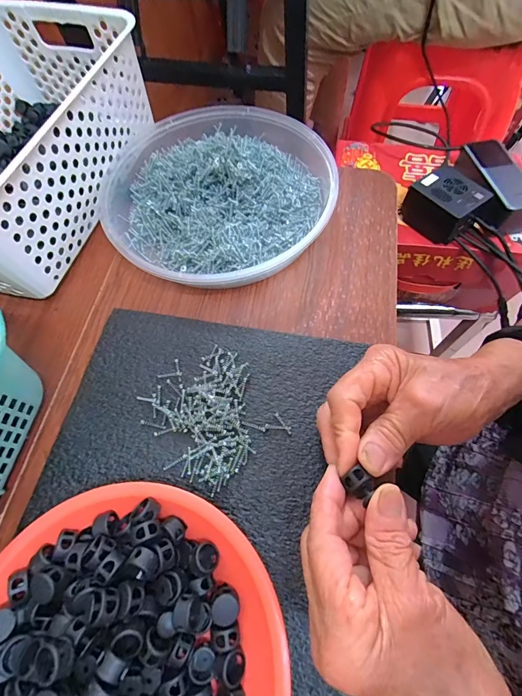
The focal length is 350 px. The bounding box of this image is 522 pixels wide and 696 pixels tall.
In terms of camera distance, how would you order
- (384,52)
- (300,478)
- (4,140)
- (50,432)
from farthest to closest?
(384,52) → (4,140) → (50,432) → (300,478)

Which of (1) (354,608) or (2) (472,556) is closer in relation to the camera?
(1) (354,608)

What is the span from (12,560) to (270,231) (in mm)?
320

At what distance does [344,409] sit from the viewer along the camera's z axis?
0.208 m

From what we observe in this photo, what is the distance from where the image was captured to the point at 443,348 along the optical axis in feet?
2.307

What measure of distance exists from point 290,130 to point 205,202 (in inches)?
5.27

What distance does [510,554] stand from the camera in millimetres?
240

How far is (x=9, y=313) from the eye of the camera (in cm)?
35.5

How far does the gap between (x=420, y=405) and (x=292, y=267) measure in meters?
0.196

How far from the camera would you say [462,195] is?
40.0 centimetres

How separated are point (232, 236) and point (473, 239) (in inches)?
12.17

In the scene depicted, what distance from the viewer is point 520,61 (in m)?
0.567

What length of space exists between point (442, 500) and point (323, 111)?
0.948 m

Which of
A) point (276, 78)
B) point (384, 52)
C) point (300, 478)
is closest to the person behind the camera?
point (300, 478)

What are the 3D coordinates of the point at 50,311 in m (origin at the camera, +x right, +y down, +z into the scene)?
(-0.203, -0.038, 0.351)

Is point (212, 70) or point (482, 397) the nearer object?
point (482, 397)

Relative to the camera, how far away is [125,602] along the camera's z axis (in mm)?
207

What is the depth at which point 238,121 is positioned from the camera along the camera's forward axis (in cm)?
39.1

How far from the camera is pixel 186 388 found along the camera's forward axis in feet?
0.956

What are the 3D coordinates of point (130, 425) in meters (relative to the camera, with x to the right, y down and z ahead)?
(-0.102, 0.059, 0.287)

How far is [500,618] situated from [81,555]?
291mm

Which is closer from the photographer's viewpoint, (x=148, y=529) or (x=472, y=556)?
(x=148, y=529)

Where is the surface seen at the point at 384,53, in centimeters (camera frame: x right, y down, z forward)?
(23.4, -55.6, 60.8)
